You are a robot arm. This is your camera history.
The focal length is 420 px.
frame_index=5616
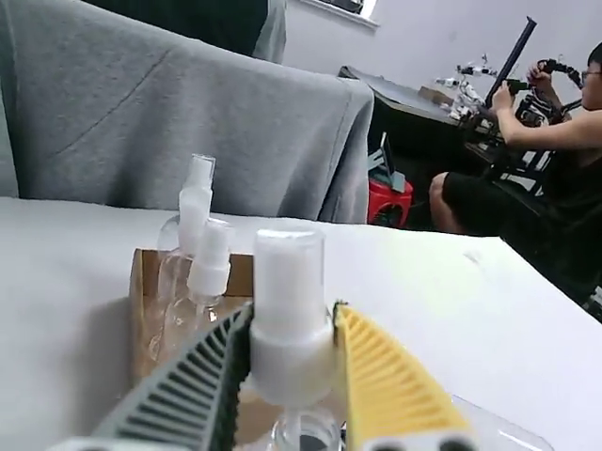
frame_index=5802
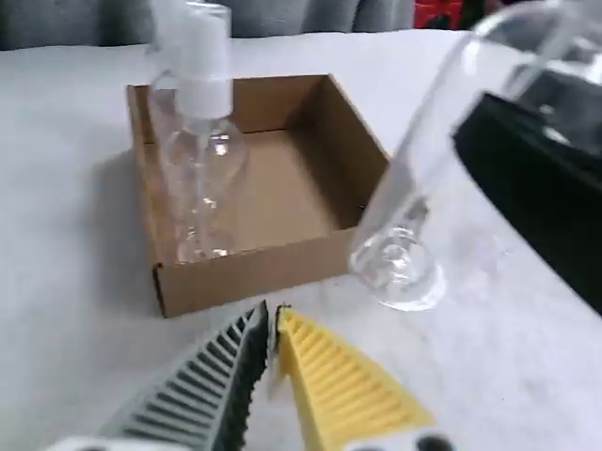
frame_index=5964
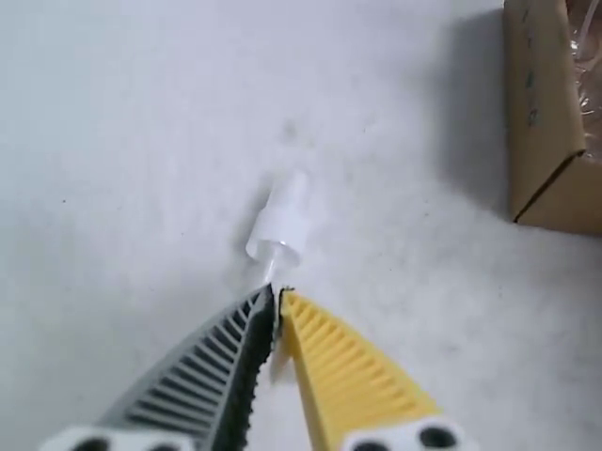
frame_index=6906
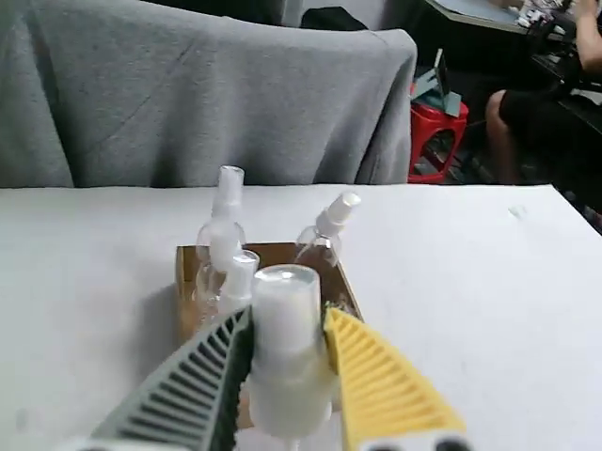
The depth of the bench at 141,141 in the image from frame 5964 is 21.0 cm.
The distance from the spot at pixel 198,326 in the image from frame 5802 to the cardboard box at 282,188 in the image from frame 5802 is 11.7 cm.
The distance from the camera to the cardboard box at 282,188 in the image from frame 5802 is 30.5 cm.
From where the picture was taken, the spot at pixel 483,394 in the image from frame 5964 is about 15.2 cm away.
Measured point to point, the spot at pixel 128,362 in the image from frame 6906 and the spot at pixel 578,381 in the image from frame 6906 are 43.0 cm apart.
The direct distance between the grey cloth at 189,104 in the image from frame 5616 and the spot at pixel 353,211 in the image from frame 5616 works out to 29.6 cm.
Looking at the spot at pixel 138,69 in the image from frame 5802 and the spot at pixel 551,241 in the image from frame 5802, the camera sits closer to the spot at pixel 551,241 in the image from frame 5802.
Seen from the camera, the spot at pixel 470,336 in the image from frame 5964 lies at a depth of 16.2 cm.
